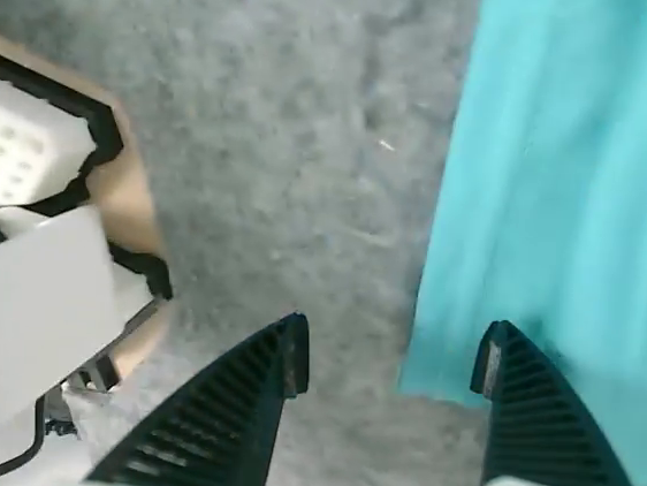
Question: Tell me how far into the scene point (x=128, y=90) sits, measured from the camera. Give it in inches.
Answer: Approximately 6.1 in.

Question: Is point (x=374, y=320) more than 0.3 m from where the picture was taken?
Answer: no

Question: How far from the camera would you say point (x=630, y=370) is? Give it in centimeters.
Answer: The camera is 13.2 cm from point (x=630, y=370).

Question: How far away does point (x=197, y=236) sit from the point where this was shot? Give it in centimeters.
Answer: 17.0 cm from the camera.

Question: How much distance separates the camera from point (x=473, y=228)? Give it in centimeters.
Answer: Looks like 13.1 cm.

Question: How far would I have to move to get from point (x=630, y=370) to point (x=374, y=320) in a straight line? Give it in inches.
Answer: approx 2.7 in

